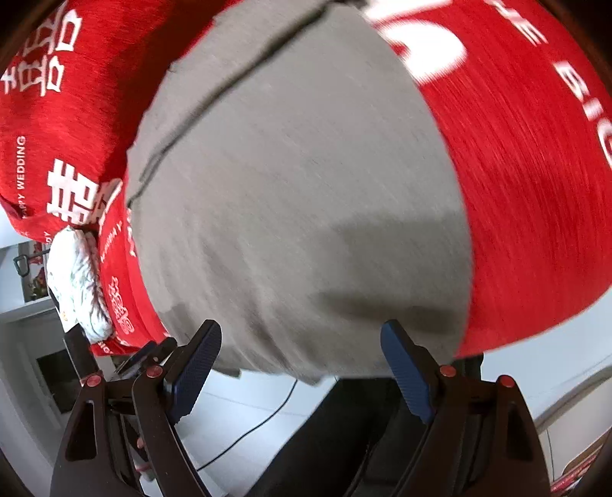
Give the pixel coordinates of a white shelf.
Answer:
(27,310)

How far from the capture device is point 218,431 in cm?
130.4

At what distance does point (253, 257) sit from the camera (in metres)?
0.172

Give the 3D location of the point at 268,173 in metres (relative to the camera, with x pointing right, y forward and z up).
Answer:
(-0.023, 0.155, 0.060)

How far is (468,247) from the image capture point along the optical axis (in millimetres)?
101

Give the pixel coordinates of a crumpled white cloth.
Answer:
(77,283)

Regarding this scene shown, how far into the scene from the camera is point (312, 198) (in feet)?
0.455

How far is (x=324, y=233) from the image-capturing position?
0.139 meters

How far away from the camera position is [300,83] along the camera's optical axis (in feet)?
0.415

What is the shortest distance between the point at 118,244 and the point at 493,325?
74.7cm

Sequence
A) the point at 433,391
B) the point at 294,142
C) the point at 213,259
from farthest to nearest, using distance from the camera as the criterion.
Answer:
the point at 213,259
the point at 294,142
the point at 433,391

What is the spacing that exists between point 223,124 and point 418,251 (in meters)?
0.180

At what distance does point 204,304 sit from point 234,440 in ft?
5.171

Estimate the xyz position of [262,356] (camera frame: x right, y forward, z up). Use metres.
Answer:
(-0.036, 0.200, -0.087)

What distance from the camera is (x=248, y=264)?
6.92 inches

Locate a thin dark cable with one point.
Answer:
[255,428]

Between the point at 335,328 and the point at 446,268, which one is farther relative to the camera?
the point at 335,328

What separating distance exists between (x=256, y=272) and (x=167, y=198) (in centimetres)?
16.1

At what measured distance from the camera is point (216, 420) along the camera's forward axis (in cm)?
127.9

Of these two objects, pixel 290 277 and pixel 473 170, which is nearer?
pixel 473 170
